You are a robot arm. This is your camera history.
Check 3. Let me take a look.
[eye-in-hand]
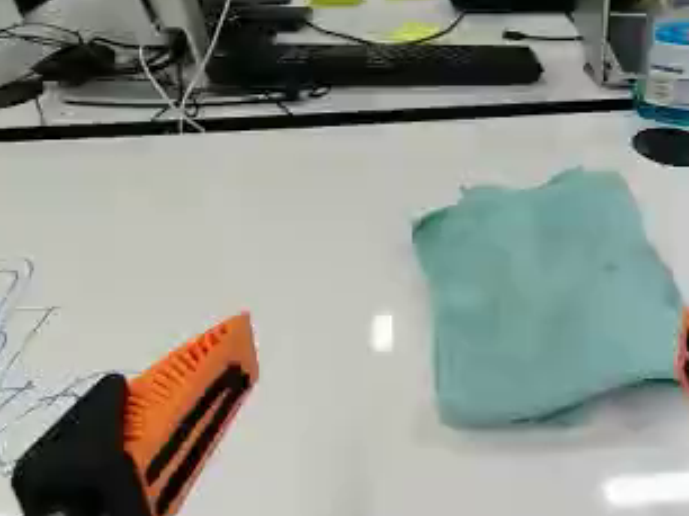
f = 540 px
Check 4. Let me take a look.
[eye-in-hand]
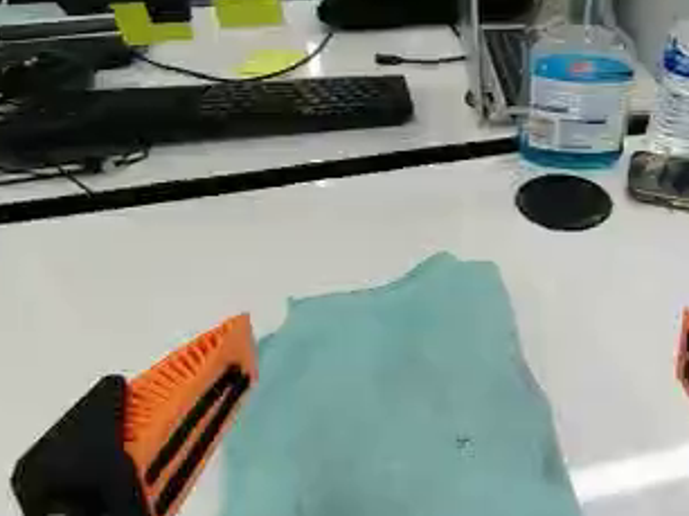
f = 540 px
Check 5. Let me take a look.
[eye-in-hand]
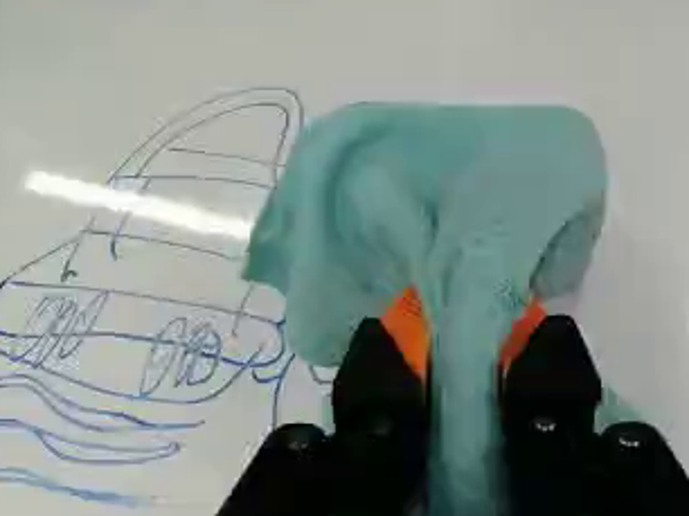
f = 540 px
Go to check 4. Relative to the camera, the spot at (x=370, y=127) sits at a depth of 61 centimeters.
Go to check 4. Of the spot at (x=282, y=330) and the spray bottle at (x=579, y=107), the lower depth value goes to the spot at (x=282, y=330).
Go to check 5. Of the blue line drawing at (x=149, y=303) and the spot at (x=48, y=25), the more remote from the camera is the spot at (x=48, y=25).
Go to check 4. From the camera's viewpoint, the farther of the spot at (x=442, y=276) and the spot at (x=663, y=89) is the spot at (x=663, y=89).
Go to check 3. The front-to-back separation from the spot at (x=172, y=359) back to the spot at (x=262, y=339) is 24 centimeters.
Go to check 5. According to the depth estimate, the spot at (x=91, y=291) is 35 centimeters from the camera.
